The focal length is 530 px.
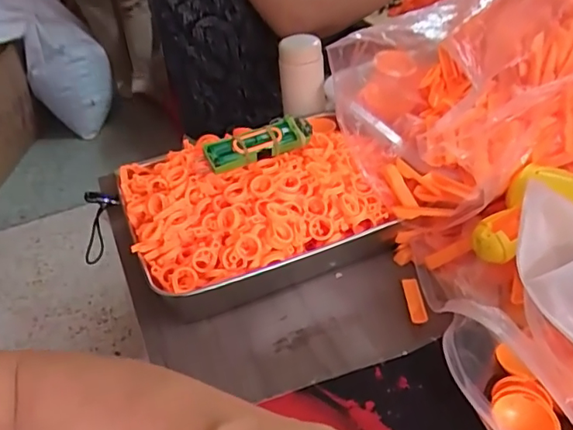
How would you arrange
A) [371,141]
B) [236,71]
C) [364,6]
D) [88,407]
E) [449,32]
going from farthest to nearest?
[236,71]
[364,6]
[371,141]
[449,32]
[88,407]

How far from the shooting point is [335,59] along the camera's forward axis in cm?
48.3

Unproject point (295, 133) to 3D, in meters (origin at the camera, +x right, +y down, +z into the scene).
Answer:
(0.010, -0.084, 0.548)

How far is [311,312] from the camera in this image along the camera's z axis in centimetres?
51.3

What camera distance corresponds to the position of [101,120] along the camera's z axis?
80.28 inches

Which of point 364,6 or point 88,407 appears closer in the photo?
point 88,407

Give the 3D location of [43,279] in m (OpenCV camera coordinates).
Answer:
(-0.713, 0.188, 1.564)

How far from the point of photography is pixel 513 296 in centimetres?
45.0

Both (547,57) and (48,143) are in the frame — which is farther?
(48,143)

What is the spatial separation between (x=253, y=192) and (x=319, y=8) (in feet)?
2.13

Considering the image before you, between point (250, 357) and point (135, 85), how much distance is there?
1.77 meters

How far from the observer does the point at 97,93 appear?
2.03 m

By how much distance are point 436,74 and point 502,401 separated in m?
0.39

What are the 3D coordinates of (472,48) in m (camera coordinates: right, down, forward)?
(0.144, -0.129, 0.405)

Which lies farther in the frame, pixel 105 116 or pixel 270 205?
pixel 105 116

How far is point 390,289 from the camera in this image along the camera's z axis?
0.53m

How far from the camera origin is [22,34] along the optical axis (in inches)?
69.51

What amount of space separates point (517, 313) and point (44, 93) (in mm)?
1944

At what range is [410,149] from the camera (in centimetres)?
54.0

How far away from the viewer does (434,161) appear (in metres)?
0.51

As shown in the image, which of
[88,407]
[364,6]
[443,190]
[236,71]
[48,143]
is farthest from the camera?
[48,143]

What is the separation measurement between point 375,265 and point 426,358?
0.13 metres
